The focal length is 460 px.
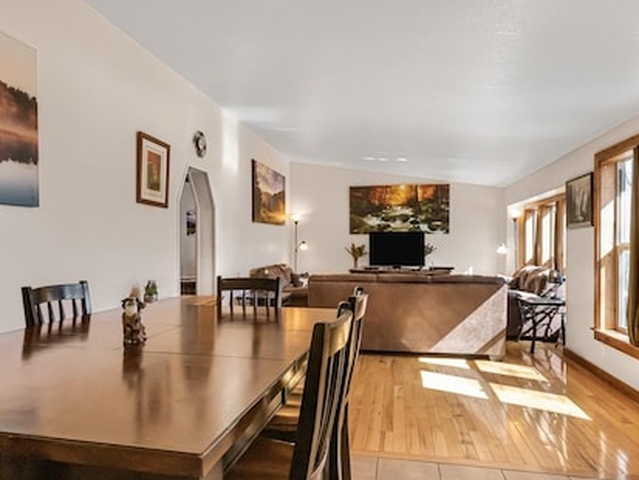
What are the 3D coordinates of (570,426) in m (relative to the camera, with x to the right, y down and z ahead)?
(1.62, 1.21, 2.96)

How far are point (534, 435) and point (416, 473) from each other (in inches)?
37.5

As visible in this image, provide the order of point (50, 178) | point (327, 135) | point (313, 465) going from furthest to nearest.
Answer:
point (327, 135) → point (50, 178) → point (313, 465)

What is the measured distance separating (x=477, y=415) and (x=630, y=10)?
8.13 ft

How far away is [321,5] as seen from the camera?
253 cm

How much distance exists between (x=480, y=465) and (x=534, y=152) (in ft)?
12.8

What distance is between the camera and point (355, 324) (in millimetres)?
1328

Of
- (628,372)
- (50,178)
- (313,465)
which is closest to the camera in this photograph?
(313,465)

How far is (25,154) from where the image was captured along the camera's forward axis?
2.31m

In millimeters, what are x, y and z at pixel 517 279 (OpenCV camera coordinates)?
(2755, 559, 6461)

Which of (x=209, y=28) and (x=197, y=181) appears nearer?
(x=209, y=28)

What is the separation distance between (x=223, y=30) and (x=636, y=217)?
3.35m

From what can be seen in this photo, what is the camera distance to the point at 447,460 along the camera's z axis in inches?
97.2

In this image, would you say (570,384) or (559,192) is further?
(559,192)

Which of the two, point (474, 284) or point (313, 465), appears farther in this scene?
point (474, 284)

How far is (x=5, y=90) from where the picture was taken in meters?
2.20

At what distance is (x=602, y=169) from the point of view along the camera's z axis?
4289 mm

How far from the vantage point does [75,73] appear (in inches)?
106

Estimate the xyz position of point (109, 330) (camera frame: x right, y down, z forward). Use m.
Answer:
(-0.85, 0.37, 1.82)

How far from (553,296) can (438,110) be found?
9.27ft

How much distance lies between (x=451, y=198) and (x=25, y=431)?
308 inches

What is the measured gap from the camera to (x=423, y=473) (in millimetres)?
2330

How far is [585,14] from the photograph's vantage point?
2.29 m
